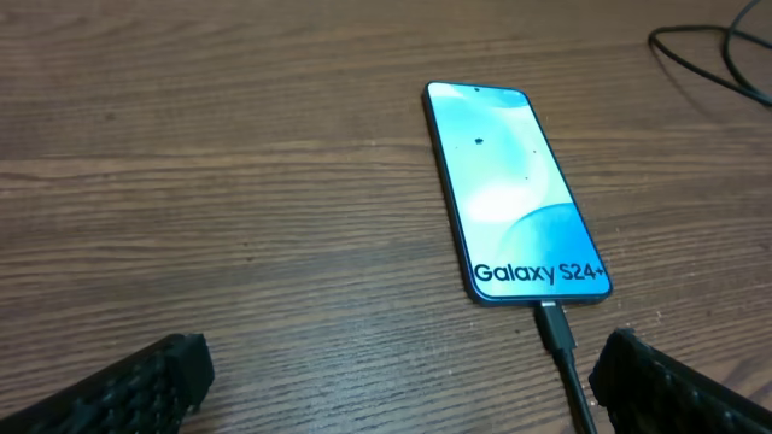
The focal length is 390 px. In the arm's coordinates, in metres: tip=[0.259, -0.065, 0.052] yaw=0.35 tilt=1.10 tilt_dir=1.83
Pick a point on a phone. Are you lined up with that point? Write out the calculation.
Phone: at (528, 258)
Spot straight below the gripper: (350, 408)
Gap right in the image: about 0.083 m
Gap up in the image: about 0.070 m
Image right, in the arm's axes = (cos(yaw), sin(yaw)) = (cos(0.35), sin(0.35)) = (0.939, 0.343)
Image up, in the arm's axes = (-sin(yaw), cos(yaw)) = (-0.343, 0.939)
Move = gap right * image right + gap up * image up = 0.083 * (0.939, 0.343) + 0.070 * (-0.343, 0.939) = (0.054, 0.094) m
Target = tip + move = (0.259, -0.065) + (0.054, 0.094) = (0.313, 0.029) m
Length of the move = sqrt(0.054^2 + 0.094^2) = 0.108 m
Lined up (within 0.02 m)? 0.108 >= 0.02, so no
